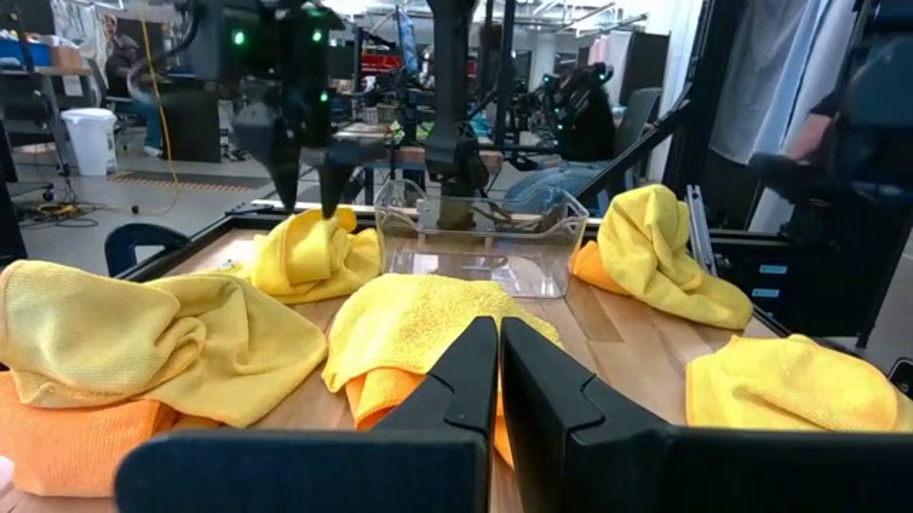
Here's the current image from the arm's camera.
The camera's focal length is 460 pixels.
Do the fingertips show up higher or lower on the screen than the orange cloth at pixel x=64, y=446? higher
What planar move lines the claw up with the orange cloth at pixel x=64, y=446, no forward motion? left: 9.3 in, then down: 5.3 in
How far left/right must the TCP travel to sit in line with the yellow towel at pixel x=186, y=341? left: 8.2 in
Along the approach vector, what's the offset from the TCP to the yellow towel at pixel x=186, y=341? about 7.7 in
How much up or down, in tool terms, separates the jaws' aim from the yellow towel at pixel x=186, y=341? down: 4.4 in
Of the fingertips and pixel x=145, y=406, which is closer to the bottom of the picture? pixel x=145, y=406
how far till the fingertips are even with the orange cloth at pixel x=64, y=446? about 4.4 in
